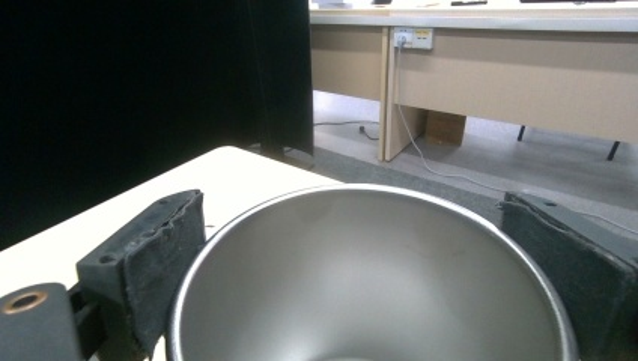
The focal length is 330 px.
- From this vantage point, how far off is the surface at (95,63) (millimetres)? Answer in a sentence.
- I'd estimate 875mm.
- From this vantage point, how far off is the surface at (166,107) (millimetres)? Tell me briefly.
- Roughly 1080mm.
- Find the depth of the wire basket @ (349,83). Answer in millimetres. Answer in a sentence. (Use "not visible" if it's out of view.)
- not visible
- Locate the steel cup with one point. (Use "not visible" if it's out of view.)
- (369,277)
